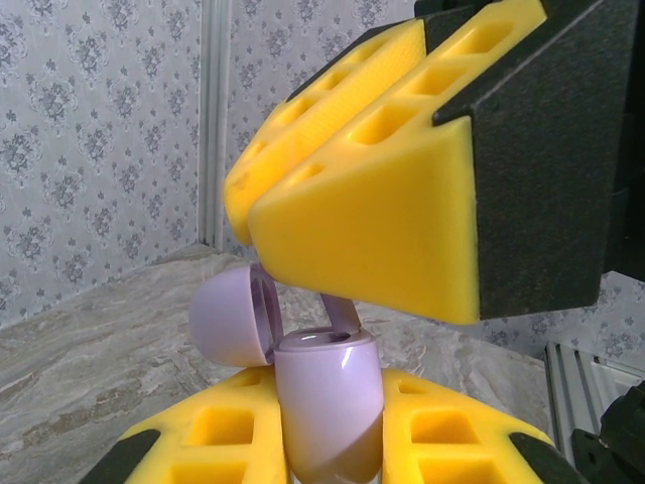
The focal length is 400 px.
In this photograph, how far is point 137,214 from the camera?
73.2 cm

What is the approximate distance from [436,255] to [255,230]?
0.101 feet

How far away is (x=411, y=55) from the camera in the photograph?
92 millimetres

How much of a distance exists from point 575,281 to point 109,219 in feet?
2.429

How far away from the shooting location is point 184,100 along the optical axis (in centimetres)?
76.4

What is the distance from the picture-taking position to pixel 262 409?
0.068 metres

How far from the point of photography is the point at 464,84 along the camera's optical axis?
5.8cm

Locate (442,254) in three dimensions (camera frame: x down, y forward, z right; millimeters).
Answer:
(2, 61, 18)

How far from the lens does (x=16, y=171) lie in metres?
0.524

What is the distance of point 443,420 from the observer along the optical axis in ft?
0.226

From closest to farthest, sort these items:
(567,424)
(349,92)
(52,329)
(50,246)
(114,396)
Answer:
(349,92) < (114,396) < (567,424) < (52,329) < (50,246)

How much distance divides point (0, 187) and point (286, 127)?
59.8 centimetres

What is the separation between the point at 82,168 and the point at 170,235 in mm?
247

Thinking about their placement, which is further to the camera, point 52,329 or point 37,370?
point 52,329

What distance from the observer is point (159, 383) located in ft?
1.589

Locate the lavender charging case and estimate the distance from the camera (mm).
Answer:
(329,398), 66 mm

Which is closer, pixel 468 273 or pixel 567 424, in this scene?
pixel 468 273

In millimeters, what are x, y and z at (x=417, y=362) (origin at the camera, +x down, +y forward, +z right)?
(180, 592, 136)
